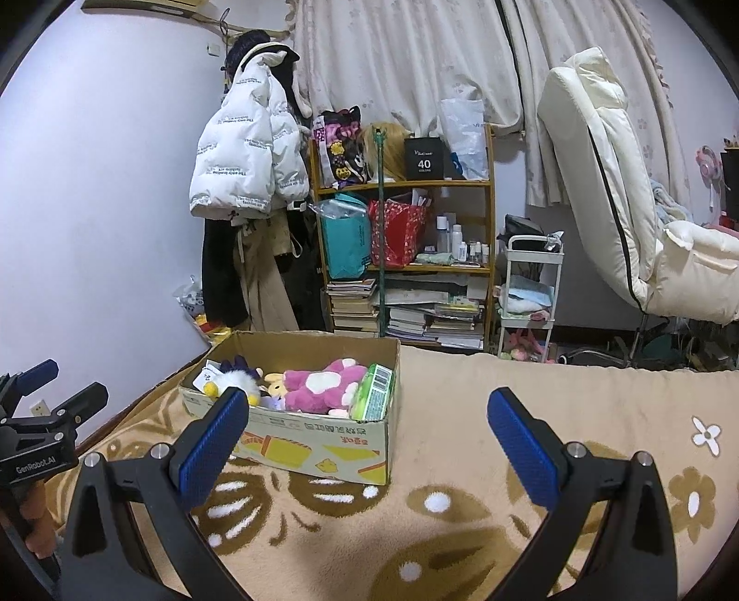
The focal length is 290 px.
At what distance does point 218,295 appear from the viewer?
105.4cm

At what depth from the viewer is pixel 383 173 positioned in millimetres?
973

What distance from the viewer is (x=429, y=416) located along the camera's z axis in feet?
1.230

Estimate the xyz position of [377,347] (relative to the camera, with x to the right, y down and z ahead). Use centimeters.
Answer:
(1.2, 5.1, 36.2)

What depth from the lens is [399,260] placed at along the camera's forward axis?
3.568 ft

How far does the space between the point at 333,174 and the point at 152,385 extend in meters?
1.227

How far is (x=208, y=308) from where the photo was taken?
1.074 metres

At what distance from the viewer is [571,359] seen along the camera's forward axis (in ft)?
3.345

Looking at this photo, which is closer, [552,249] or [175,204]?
[552,249]

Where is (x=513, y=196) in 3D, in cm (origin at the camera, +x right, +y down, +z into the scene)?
(65.5, -50.0, 109.3)

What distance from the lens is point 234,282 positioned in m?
1.084

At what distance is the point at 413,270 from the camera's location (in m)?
1.087

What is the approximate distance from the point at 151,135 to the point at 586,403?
1.675 m

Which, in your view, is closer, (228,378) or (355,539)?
(355,539)

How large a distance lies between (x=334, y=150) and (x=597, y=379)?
3.539 ft

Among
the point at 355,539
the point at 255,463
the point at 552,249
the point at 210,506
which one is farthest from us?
the point at 552,249

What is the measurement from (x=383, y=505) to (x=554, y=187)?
1.180 meters

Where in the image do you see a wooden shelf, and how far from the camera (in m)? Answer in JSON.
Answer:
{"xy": [416, 184], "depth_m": 0.967}

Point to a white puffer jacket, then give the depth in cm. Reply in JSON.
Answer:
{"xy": [245, 161], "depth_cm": 77.7}
